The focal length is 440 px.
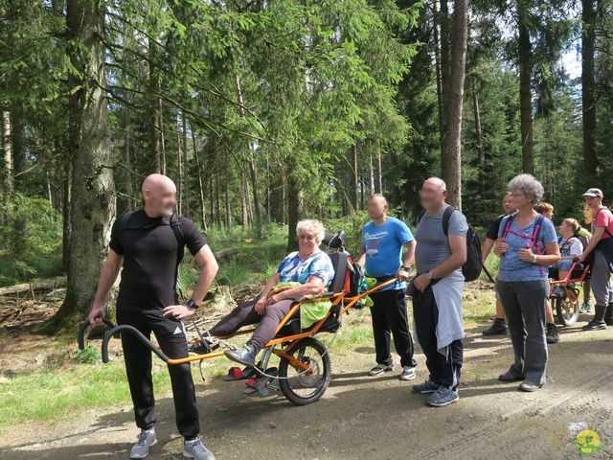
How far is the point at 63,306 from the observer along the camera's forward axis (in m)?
7.21

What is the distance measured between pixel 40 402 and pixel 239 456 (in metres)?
2.56

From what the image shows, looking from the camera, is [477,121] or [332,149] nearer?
[332,149]

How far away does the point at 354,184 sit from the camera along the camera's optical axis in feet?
63.0

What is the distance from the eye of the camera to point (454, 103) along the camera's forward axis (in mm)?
9297

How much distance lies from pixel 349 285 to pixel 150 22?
414 centimetres

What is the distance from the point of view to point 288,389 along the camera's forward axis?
13.9 ft

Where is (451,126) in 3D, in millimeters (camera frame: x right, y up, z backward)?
(3024, 2145, -9258)

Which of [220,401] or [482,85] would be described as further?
[482,85]

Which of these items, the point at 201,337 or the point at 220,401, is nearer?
the point at 201,337

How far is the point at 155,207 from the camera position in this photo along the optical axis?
3314 millimetres

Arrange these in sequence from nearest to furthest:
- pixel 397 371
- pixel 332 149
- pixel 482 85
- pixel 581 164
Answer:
pixel 397 371 → pixel 332 149 → pixel 482 85 → pixel 581 164

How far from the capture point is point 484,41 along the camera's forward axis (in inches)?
625

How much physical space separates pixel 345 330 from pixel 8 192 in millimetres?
7540

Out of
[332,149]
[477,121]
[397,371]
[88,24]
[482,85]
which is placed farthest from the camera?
[477,121]

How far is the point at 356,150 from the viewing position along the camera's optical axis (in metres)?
18.2

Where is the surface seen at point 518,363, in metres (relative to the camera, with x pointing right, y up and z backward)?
(2.25, -1.42, -4.71)

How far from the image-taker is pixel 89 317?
3.41 meters

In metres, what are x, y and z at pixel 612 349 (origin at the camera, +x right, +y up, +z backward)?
(3.96, -1.54, -5.75)

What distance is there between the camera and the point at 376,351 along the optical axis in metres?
5.23

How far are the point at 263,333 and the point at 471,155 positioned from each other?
27.4m

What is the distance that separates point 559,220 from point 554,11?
8623 mm

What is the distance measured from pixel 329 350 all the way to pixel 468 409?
2455mm
